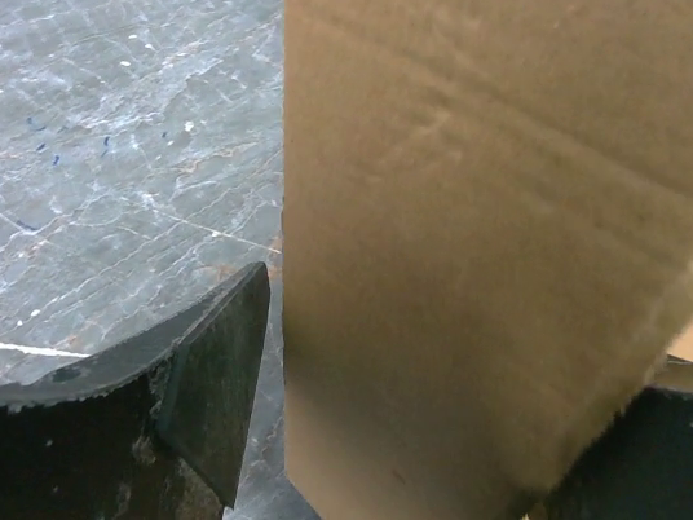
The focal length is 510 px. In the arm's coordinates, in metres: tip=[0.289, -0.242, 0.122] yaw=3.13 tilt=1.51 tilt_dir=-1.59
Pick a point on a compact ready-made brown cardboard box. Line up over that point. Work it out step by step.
Compact ready-made brown cardboard box: at (532, 86)
Going straight down, the gripper lands at: (338, 384)
Error right in the picture ≈ 0.005 m
Error up in the picture ≈ -0.029 m, ignoring height (the point only appears above the landing spot because of the viewpoint)
Picture right, in the arm's axes = (cos(yaw), sin(yaw)) = (cos(3.13), sin(3.13)) = (-1.000, 0.012)
Picture up, in the arm's axes = (-sin(yaw), cos(yaw)) = (-0.012, -1.000)
Move = error right × picture right + error up × picture up = 0.005 × (-1.000, 0.012) + (-0.029) × (-0.012, -1.000) = (-0.005, 0.029) m
Target = tip + move = (0.289, -0.242) + (-0.005, 0.029) = (0.284, -0.213) m
Distance to move = √((-0.005)² + 0.029²) = 0.029 m
Lined up before moving (within 0.02 m)? 0.029 ≥ 0.02, so no
